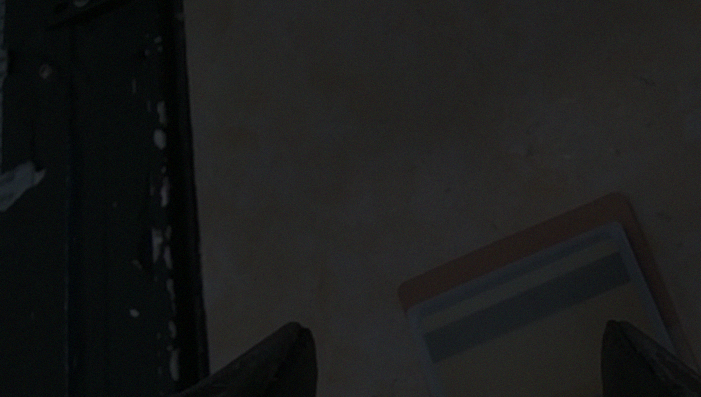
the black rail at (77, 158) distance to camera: 46.0 cm
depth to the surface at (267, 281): 37.6 cm
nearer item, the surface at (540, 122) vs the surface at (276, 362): The surface at (276, 362)
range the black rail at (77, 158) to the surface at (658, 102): 31.6 cm
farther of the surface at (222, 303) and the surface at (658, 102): The surface at (222, 303)
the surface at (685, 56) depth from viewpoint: 30.9 cm
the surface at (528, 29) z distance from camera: 35.0 cm
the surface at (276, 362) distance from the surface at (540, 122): 23.7 cm
